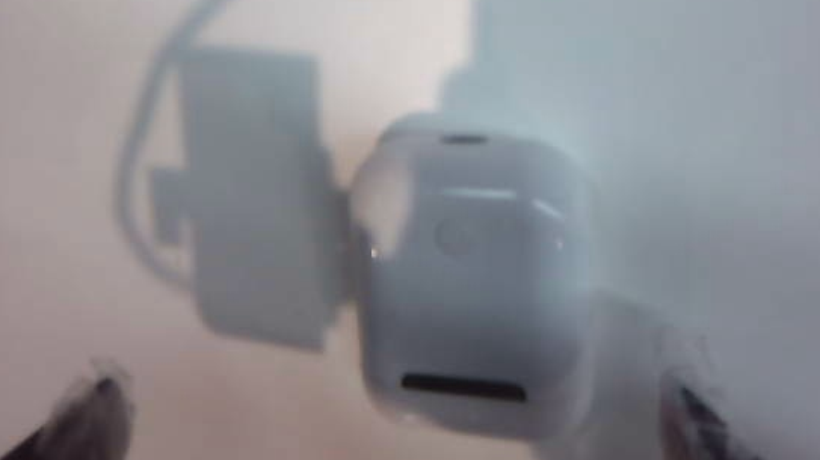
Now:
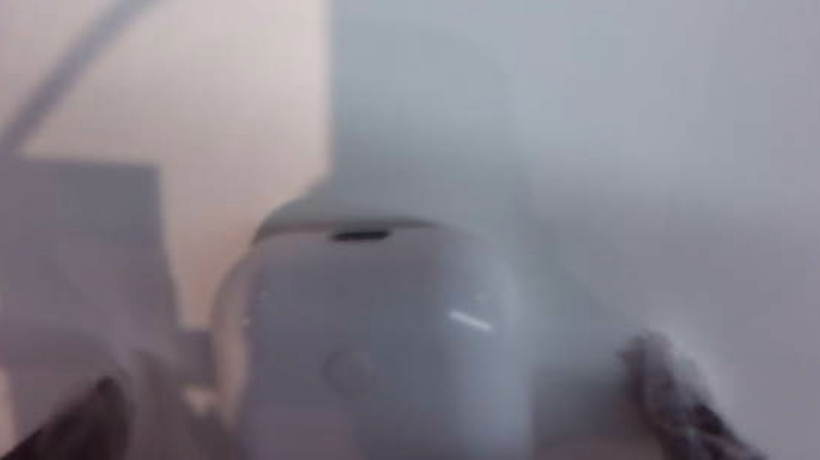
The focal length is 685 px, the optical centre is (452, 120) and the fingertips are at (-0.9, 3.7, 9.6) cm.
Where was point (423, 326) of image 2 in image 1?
[512, 208]
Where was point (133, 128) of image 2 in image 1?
[299, 26]
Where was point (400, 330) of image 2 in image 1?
[495, 209]
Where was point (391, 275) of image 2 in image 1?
[491, 168]
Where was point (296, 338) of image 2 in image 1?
[417, 205]
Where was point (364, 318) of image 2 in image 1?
[469, 197]
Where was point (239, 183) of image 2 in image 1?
[381, 81]
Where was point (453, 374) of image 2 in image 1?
[532, 249]
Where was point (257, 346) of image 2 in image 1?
[388, 207]
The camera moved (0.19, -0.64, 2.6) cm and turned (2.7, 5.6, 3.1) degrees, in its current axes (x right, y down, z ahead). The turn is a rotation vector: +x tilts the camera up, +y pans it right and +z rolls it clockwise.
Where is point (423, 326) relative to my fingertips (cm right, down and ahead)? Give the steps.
In image 1: (512, 208)
Lens distortion: small
Corrected for the turn = (512, 208) rotated by (-2.7, -5.6, -3.1) degrees = (451, 239)
Disparity in y = 239 − 326 = -87 px
Pixels from centre = 239 − 120 = 119 px
Depth = (focal length × move down − pixels from centre × move ahead) / disparity = (685 × (-0.64) − 119 × 2.6) / (-87) = (-438.4 − 309.4) / (-87) = -747.8 / (-87) = 8.6 cm
Right of the camera = (x − centre x) × depth / focal length = (423 − 452) × 8.6 / 685 = -0.4 cm
Down from the camera = (y − centre y) × depth / focal length = (326 − 120) × 8.6 / 685 = 2.6 cm
Offset = (right, down, depth) − fingertips = (-0.4, 2.6, 8.6) − (-0.9, 3.7, 9.6) = (0.5, -1.1, -1.0) cm
Between the fingers? maybe
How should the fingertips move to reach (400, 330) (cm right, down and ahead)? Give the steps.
In image 1: (495, 209)
Lens distortion: small
Corrected for the turn = (495, 209) rotated by (-2.7, -5.6, -3.1) degrees = (434, 241)
Disparity in y = 241 − 330 = -89 px
Pixels from centre = 241 − 120 = 121 px
Depth = (focal length × move down − pixels from centre × move ahead) / disparity = (685 × (-0.64) − 121 × 2.6) / (-89) = (-438.4 − 314.6) / (-89) = -753 / (-89) = 8.5 cm
Right of the camera = (x − centre x) × depth / focal length = (400 − 452) × 8.5 / 685 = -0.6 cm
Down from the camera = (y − centre y) × depth / focal length = (330 − 120) × 8.5 / 685 = 2.6 cm
Offset = (right, down, depth) − fingertips = (-0.6, 2.6, 8.5) − (-0.9, 3.7, 9.6) = (0.3, -1.1, -1.1) cm
Between the fingers? maybe
